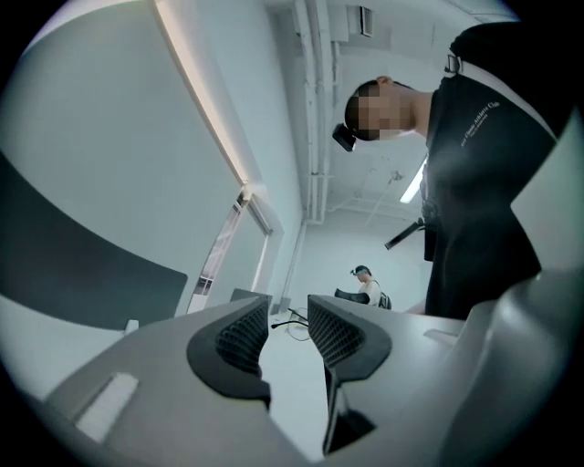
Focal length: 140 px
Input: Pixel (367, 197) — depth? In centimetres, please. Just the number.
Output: 225
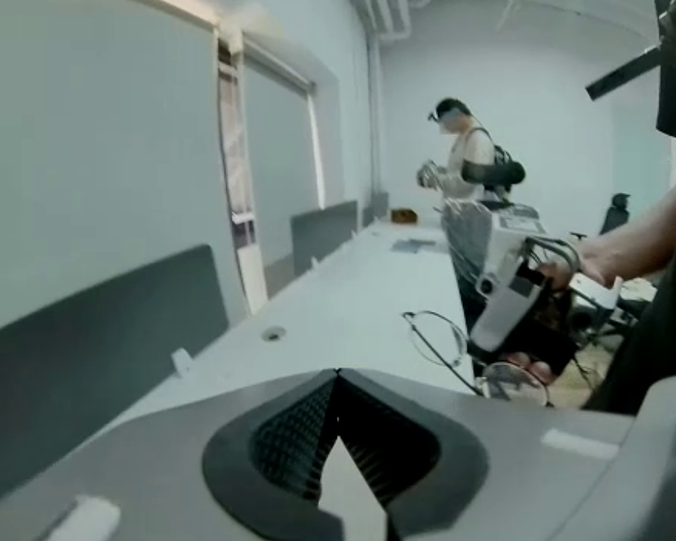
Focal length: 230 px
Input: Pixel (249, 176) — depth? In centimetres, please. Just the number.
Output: 89
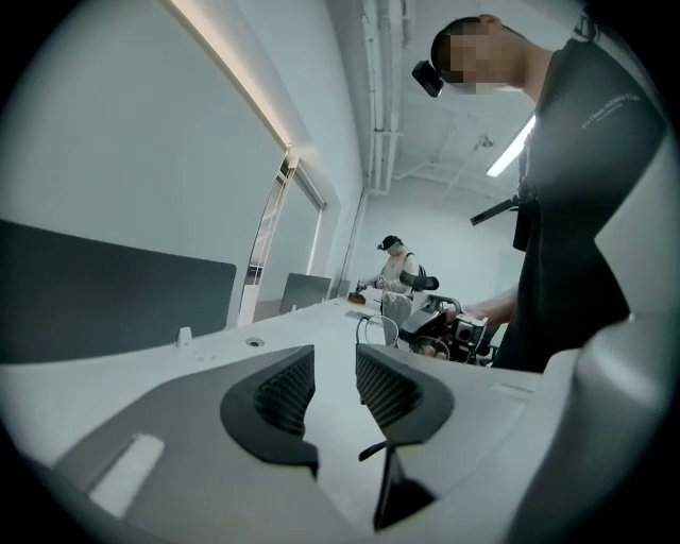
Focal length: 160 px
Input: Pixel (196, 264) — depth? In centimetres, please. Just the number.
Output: 35
